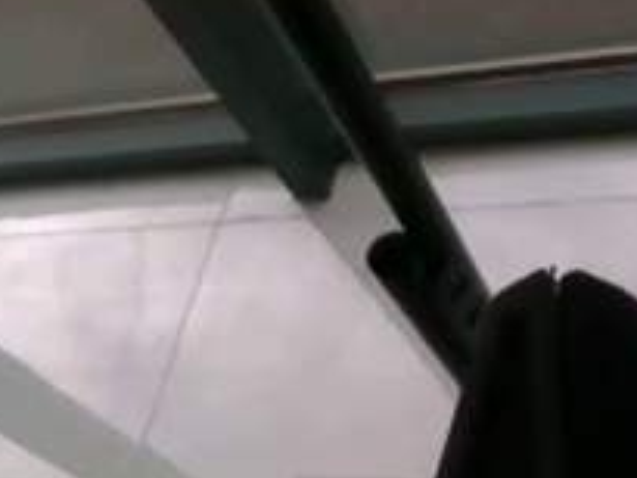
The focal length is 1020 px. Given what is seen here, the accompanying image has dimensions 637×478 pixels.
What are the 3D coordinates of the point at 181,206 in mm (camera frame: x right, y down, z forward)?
(-218, -47, 1701)

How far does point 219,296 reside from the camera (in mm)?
1554

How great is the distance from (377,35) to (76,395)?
27.40 inches

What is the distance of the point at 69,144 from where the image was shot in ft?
6.023

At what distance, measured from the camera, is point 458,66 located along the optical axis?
4.978ft

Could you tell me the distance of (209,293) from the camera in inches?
61.69

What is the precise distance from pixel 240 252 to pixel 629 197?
595 millimetres

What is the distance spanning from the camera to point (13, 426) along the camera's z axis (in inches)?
62.17

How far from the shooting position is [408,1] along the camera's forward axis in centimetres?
144.2

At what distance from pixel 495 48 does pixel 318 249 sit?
391 millimetres

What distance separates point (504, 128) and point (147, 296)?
23.84 inches

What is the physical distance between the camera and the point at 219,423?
1417 mm

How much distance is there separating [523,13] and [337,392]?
1.896 ft

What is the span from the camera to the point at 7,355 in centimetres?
167.6

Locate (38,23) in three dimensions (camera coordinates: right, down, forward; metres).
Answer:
(-0.423, -0.326, 1.664)

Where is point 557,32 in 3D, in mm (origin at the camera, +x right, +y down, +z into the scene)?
(332, -285, 1406)

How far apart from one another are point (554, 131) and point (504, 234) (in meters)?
0.175

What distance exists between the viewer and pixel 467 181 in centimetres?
147.4
